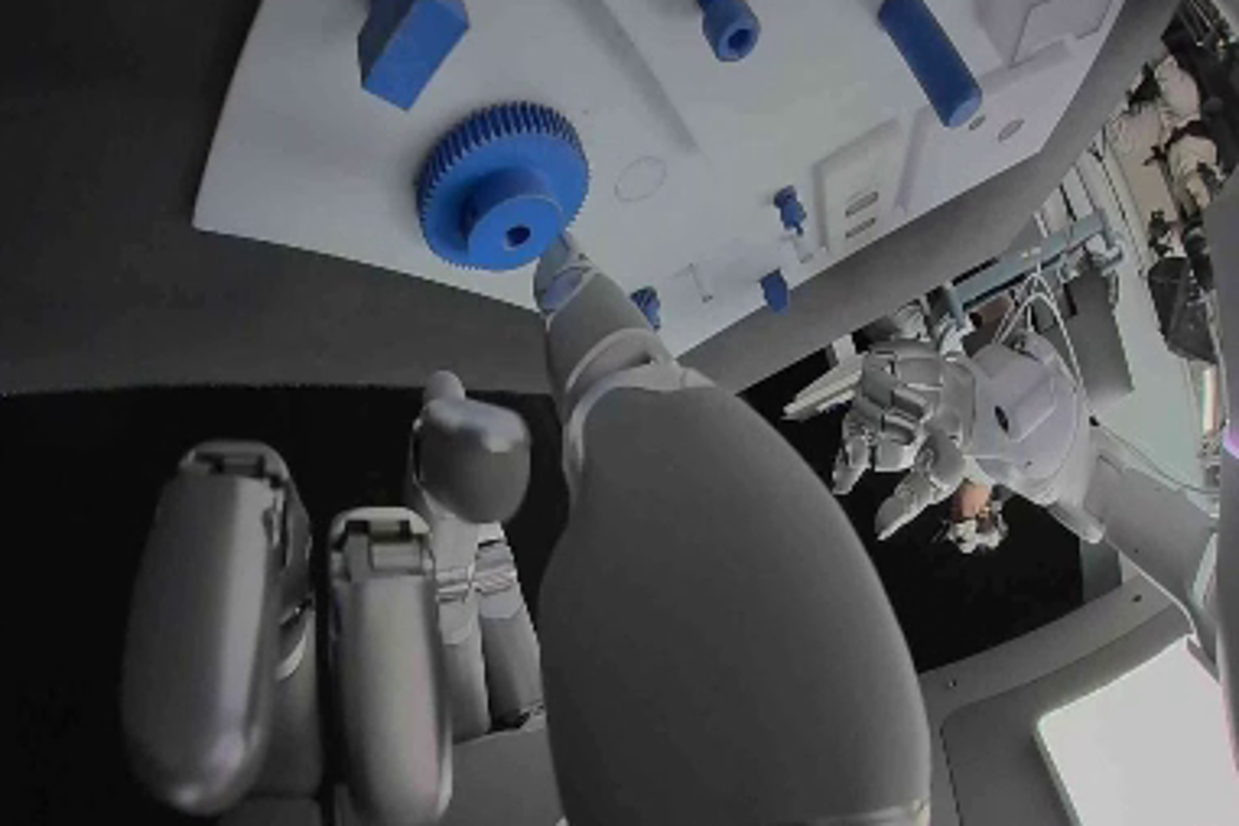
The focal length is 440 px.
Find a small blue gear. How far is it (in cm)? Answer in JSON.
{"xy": [505, 180], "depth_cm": 12.1}
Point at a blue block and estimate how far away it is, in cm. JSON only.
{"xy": [414, 24], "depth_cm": 6.3}
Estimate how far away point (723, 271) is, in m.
0.27
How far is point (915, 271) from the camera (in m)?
0.41
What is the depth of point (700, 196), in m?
0.19
